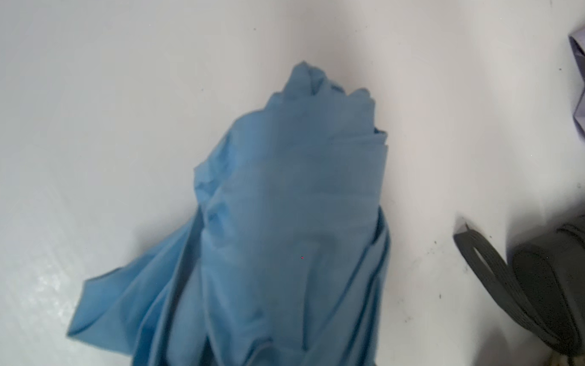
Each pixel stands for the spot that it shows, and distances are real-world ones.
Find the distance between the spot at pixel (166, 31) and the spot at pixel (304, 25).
0.056 m.
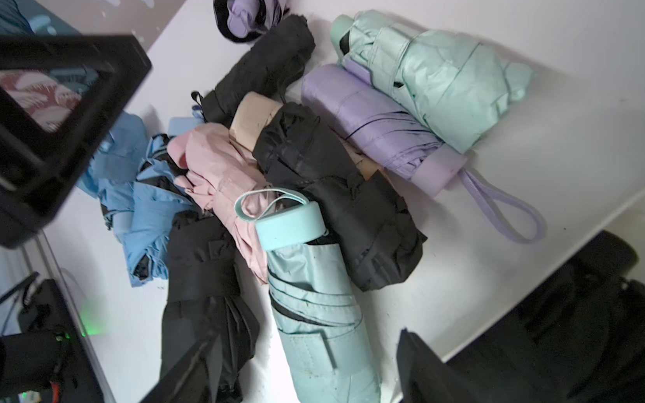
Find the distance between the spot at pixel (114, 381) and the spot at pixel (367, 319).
0.309 m.
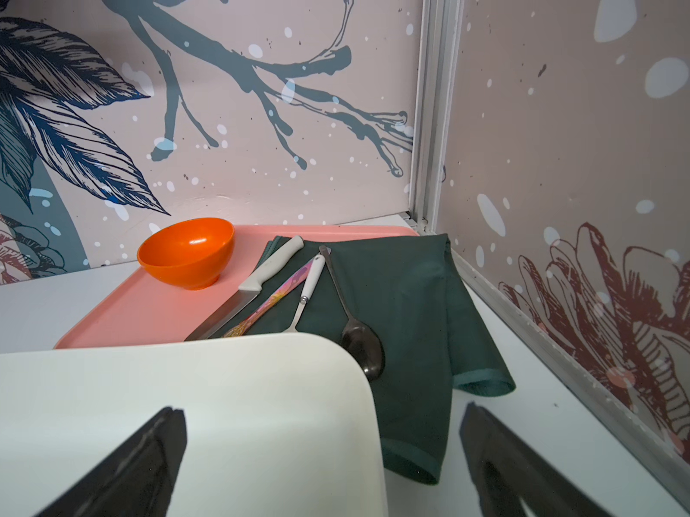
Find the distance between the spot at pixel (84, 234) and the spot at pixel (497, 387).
0.586 m.
